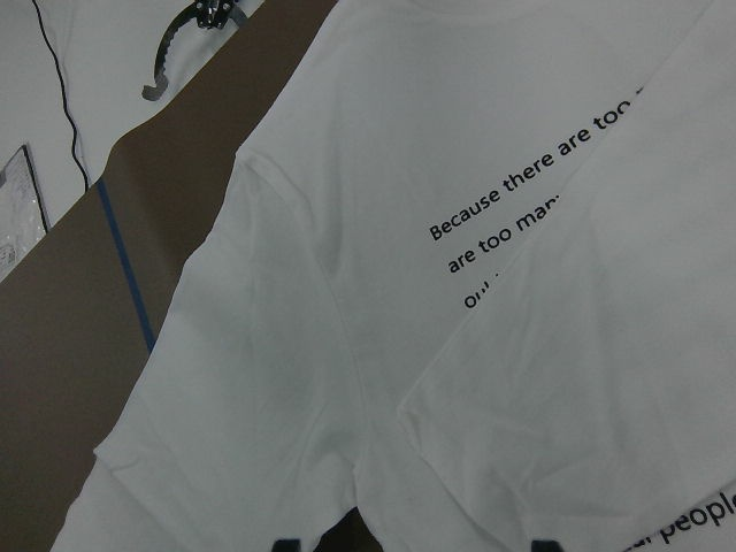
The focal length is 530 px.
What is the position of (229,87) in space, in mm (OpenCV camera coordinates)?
(-111, -148, 422)

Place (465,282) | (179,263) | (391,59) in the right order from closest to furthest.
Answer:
(465,282) < (391,59) < (179,263)

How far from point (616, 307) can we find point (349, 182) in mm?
181

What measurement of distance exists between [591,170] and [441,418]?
15.6 centimetres

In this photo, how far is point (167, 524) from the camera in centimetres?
39.1

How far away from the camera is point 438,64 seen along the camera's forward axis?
33.1cm

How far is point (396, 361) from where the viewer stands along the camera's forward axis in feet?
1.041

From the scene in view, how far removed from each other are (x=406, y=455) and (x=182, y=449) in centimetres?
18.4

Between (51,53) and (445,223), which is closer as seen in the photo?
(445,223)

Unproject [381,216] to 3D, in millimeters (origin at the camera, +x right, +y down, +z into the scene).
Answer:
(7, -36, 337)

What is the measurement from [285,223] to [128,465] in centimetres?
23.3

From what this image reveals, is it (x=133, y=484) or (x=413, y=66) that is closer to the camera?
(x=413, y=66)

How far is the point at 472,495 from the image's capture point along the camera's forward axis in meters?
0.283

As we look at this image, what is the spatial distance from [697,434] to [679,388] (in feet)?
0.069

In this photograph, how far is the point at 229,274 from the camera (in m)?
0.395

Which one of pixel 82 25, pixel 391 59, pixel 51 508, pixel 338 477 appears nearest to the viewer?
pixel 338 477

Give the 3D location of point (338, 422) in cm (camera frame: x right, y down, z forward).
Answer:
(-1.9, 9.2, 33.1)

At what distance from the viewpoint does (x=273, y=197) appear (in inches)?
15.11

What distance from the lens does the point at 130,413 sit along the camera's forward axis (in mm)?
427

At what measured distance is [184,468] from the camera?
390mm

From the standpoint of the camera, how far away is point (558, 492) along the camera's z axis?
263 mm

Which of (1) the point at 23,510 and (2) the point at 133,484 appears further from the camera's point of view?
(1) the point at 23,510
